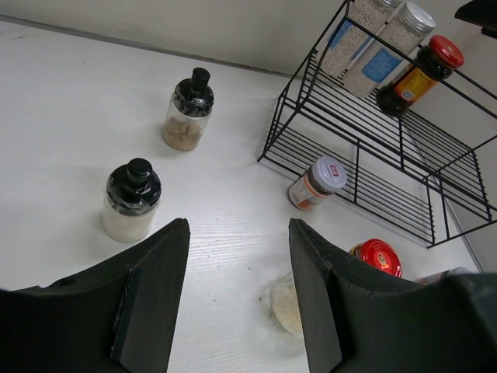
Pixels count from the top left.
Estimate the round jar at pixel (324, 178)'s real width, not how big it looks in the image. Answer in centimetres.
5.5 centimetres.

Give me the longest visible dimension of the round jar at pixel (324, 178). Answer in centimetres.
10.6 centimetres.

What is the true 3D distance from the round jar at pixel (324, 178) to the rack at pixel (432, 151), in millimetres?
564 millimetres.

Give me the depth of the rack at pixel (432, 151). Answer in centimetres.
86.7 centimetres.

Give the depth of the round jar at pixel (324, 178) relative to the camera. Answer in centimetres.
48.5 centimetres.

